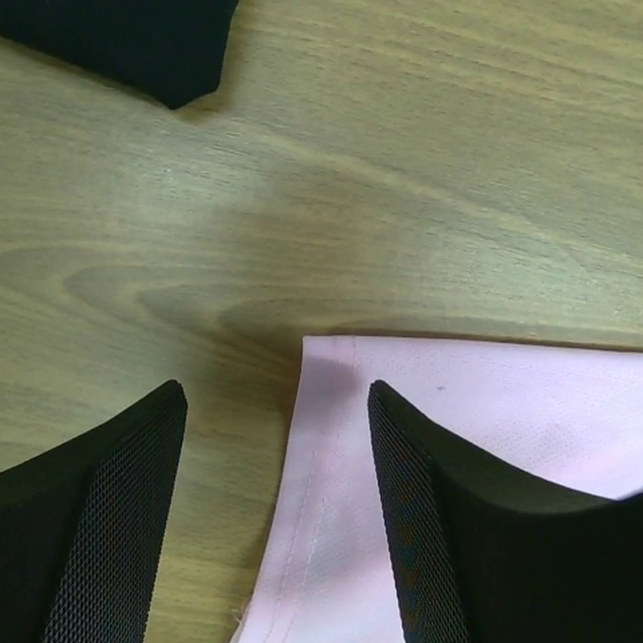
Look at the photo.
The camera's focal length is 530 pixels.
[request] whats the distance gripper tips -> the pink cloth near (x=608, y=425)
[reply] 124 millimetres.
